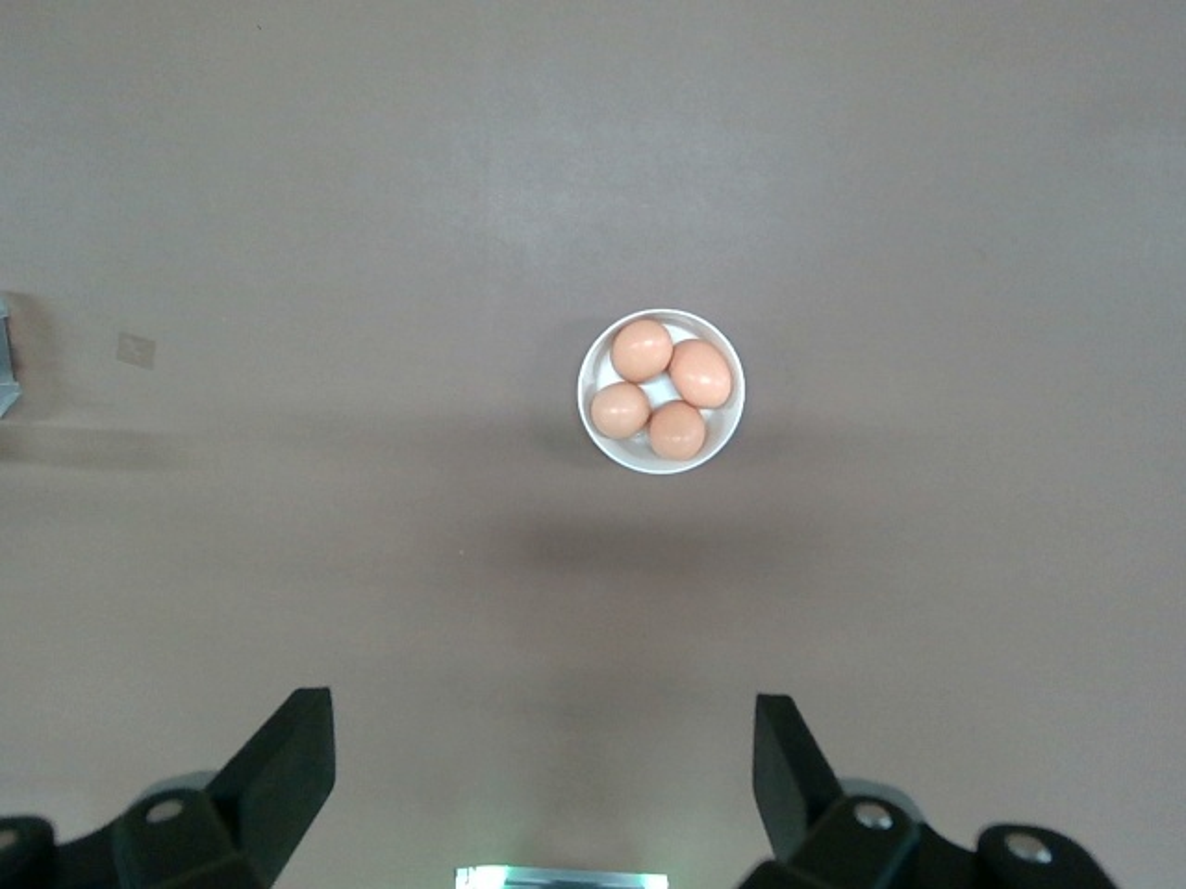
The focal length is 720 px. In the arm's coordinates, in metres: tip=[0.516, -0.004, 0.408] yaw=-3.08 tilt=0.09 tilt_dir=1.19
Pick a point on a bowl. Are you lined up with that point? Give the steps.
Bowl: pixel (627, 452)
Going straight down, the gripper lands at: (596, 429)
Error right in the picture ≈ 0.023 m
Error up in the picture ≈ -0.018 m
Picture right, in the arm's axes = (cos(yaw), sin(yaw)) = (cos(-3.08), sin(-3.08)) = (-0.998, -0.062)
Picture up, in the arm's axes = (-sin(yaw), cos(yaw)) = (0.062, -0.998)
Move = error right × picture right + error up × picture up = 0.023 × (-0.998, -0.062) + (-0.018) × (0.062, -0.998) = (-0.024, 0.017) m
New position = tip + move = (0.516, -0.004) + (-0.024, 0.017) = (0.492, 0.013) m
Length of the move = √((-0.024)² + 0.017²) = 0.029 m
Lined up (within 0.02 m)? 0.029 ≥ 0.02, so no
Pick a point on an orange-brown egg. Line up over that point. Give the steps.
Orange-brown egg: pixel (701, 375)
Going straight down, the gripper lands at: (596, 429)
Error right in the picture ≈ 0.077 m
Error up in the picture ≈ 0.039 m
Picture right, in the arm's axes = (cos(yaw), sin(yaw)) = (cos(-3.08), sin(-3.08)) = (-0.998, -0.062)
Picture up, in the arm's axes = (-sin(yaw), cos(yaw)) = (0.062, -0.998)
Move = error right × picture right + error up × picture up = 0.077 × (-0.998, -0.062) + 0.039 × (0.062, -0.998) = (-0.074, -0.044) m
New position = tip + move = (0.516, -0.004) + (-0.074, -0.044) = (0.442, -0.048) m
Length of the move = √((-0.074)² + (-0.044)²) = 0.086 m
Lined up before moving (within 0.02 m)? 0.086 ≥ 0.02, so no
